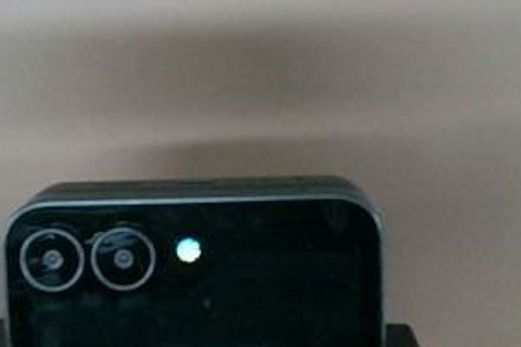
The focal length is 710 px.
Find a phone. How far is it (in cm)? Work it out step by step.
Location: (194, 327)
Edges: (8, 344), (382, 344)
Span in pixels = 382 - 8 = 374 px
Real span: about 7.1 cm
Distance from the camera = focal length * real span / span in pixels = 710 * 7.1 / 374 = 13.5 cm
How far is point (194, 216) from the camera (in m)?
0.132
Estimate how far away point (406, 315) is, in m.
0.252
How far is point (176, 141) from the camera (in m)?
0.230
